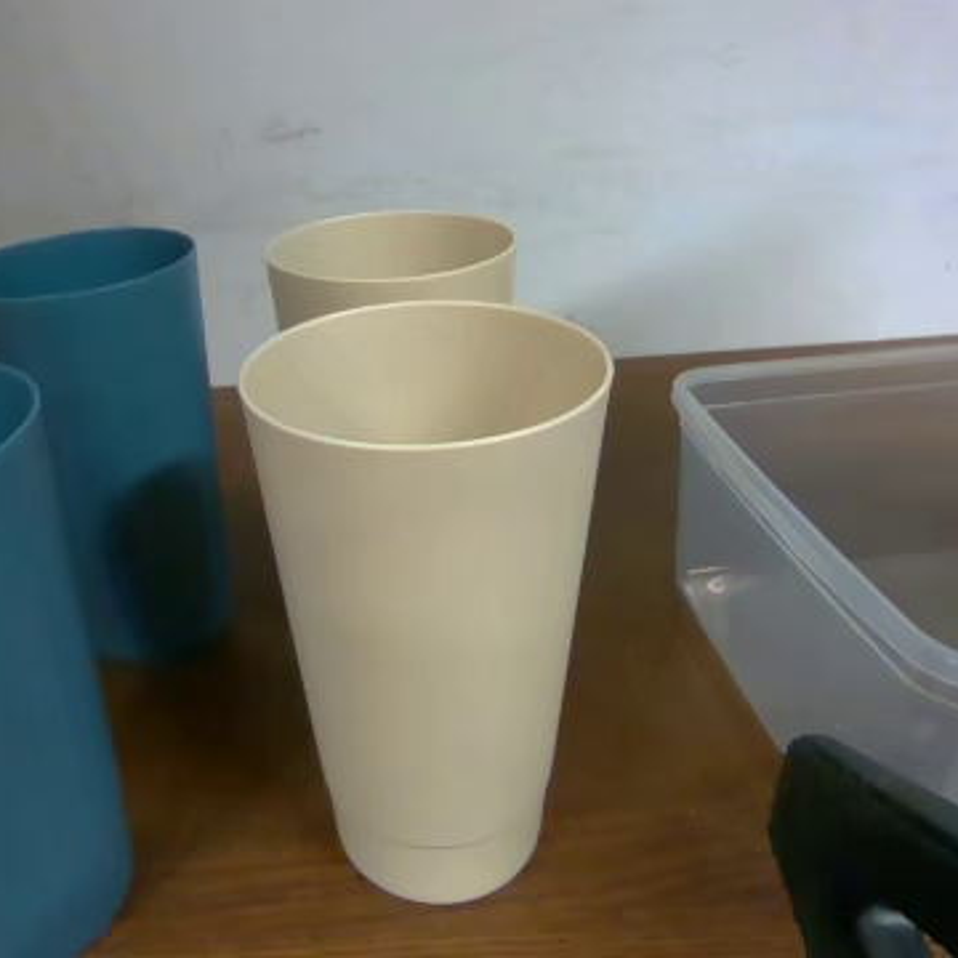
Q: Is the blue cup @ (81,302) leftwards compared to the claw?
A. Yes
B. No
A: A. Yes
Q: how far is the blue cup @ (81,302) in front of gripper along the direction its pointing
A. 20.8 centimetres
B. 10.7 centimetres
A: A. 20.8 centimetres
